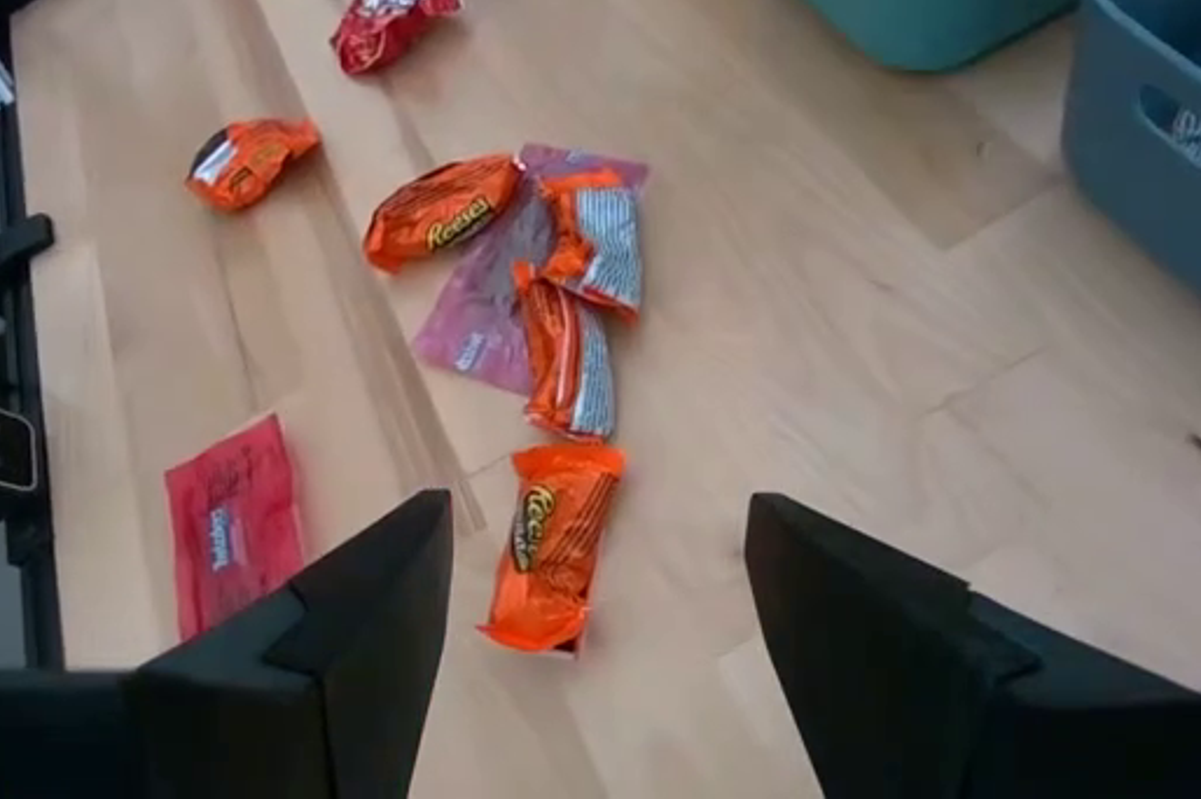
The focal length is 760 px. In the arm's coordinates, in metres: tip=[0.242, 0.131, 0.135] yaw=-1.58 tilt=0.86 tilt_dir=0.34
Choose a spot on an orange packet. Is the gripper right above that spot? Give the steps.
Orange packet: at (566, 473)
Where the gripper would land: (740, 629)
Gap right in the image ≈ -0.050 m
Gap up in the image ≈ 0.052 m
Image right, in the arm's axes = (cos(yaw), sin(yaw)) = (cos(-1.58), sin(-1.58)) = (-0.009, -1.000)
Image up, in the arm's axes = (-sin(yaw), cos(yaw)) = (1.000, -0.009)
Move = gap right · image right + gap up · image up = -0.050 · (-0.009, -1.000) + 0.052 · (1.000, -0.009) = (0.052, 0.050) m
Goal = tip + move = (0.242, 0.131) + (0.052, 0.050) = (0.294, 0.181) m
Distance to move = √(0.052² + 0.050²) = 0.072 m
Lined up (within 0.02 m)? 0.072 ≥ 0.02, so no
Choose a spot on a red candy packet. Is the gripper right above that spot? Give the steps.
Red candy packet: at (396, 5)
Where the gripper would land: (740, 629)
Gap right in the image ≈ -0.138 m
Gap up in the image ≈ 0.313 m
Image right, in the arm's axes = (cos(yaw), sin(yaw)) = (cos(-1.58), sin(-1.58)) = (-0.009, -1.000)
Image up, in the arm's axes = (-sin(yaw), cos(yaw)) = (1.000, -0.009)
Move = gap right · image right + gap up · image up = -0.138 · (-0.009, -1.000) + 0.313 · (1.000, -0.009) = (0.314, 0.135) m
Goal = tip + move = (0.242, 0.131) + (0.314, 0.135) = (0.556, 0.266) m
Distance to move = √(0.314² + 0.135²) = 0.342 m
Lined up (within 0.02 m)? 0.342 ≥ 0.02, so no
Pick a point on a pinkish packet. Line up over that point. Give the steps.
Pinkish packet: at (468, 342)
Where the gripper would land: (740, 629)
Gap right in the image ≈ -0.095 m
Gap up in the image ≈ 0.114 m
Image right, in the arm's axes = (cos(yaw), sin(yaw)) = (cos(-1.58), sin(-1.58)) = (-0.009, -1.000)
Image up, in the arm's axes = (-sin(yaw), cos(yaw)) = (1.000, -0.009)
Move = gap right · image right + gap up · image up = -0.095 · (-0.009, -1.000) + 0.114 · (1.000, -0.009) = (0.115, 0.094) m
Goal = tip + move = (0.242, 0.131) + (0.115, 0.094) = (0.357, 0.225) m
Distance to move = √(0.115² + 0.094²) = 0.149 m
Already lined up (within 0.02 m)? 0.149 ≥ 0.02, so no
